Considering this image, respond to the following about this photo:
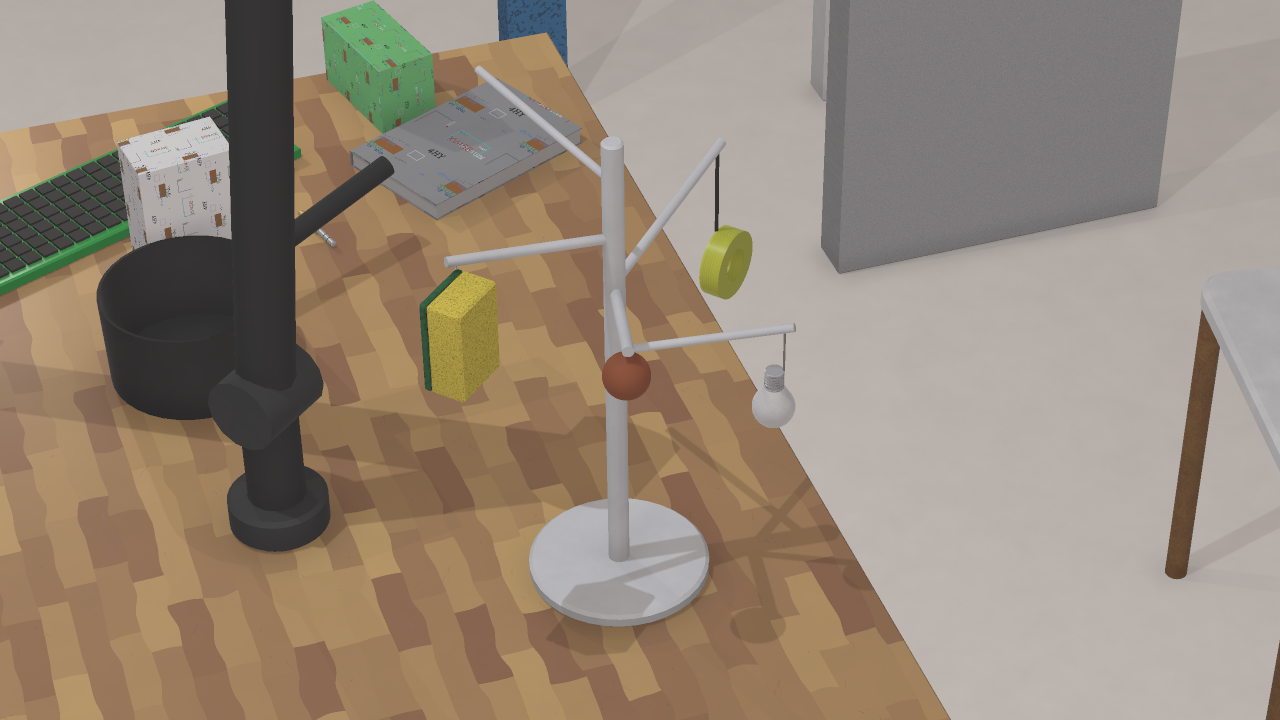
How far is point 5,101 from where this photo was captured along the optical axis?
4.603 meters

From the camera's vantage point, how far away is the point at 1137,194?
431.5 cm

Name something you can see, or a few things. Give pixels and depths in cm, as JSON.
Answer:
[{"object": "box", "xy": [378, 65], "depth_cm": 307.4}, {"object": "book", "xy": [465, 149], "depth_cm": 305.8}]

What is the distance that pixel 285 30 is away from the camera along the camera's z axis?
226.3 centimetres

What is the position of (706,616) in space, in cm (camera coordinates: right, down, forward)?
(5.8, 22.3, 252.0)

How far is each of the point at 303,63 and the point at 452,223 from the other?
69.57 inches

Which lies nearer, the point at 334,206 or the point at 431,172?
the point at 334,206

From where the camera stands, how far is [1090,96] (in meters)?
4.172

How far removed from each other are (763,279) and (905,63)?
1.306ft

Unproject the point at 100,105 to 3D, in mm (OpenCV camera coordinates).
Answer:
(-857, -404, 4592)

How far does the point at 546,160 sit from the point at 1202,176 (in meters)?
1.647

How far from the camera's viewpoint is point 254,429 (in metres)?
2.505

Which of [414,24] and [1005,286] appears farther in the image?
[414,24]

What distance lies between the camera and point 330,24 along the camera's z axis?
3140 millimetres

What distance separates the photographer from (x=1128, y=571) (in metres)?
3.714

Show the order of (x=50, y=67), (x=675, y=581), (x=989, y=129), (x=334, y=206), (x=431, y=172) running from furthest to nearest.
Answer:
(x=50, y=67), (x=989, y=129), (x=431, y=172), (x=334, y=206), (x=675, y=581)

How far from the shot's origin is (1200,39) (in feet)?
15.484

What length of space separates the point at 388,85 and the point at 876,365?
1180 millimetres
